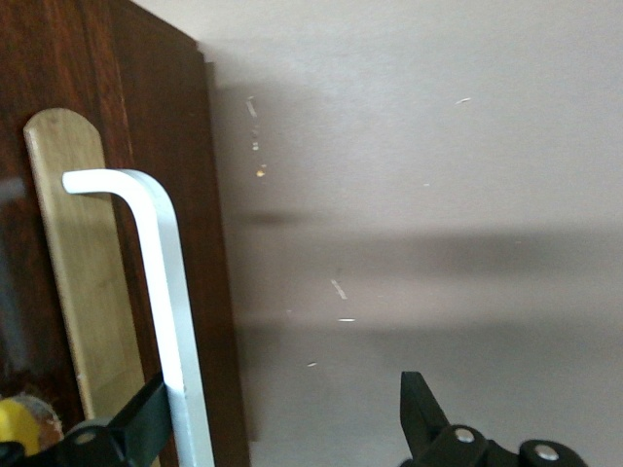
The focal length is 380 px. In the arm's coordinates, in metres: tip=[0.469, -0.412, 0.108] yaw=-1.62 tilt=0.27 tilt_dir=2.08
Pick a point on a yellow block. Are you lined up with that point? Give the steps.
Yellow block: pixel (18, 425)
Where the gripper would land: (336, 287)
Gap right in the picture ≈ -0.074 m
Gap up in the picture ≈ 0.013 m (as if seen from straight overhead; perspective puts the point's pixel below the landing spot)
Picture right, in the arm's axes = (cos(yaw), sin(yaw)) = (cos(-1.62), sin(-1.62)) = (-0.049, -0.999)
Picture up, in the arm's axes = (-sin(yaw), cos(yaw)) = (0.999, -0.049)
Move = gap right * picture right + gap up * picture up = -0.074 * (-0.049, -0.999) + 0.013 * (0.999, -0.049) = (0.017, 0.073) m
Target = tip + move = (0.469, -0.412) + (0.017, 0.073) = (0.486, -0.339) m
Distance to move = sqrt(0.017^2 + 0.073^2) = 0.075 m
Lined up (within 0.02 m)? 0.075 >= 0.02, so no
